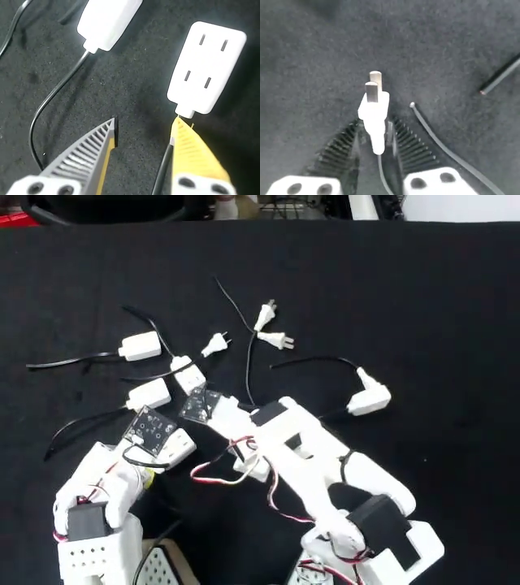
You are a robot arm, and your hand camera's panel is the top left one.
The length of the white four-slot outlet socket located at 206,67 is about 0.056 m.
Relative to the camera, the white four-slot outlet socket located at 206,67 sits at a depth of 0.106 m.
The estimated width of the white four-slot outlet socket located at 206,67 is 0.030 m.
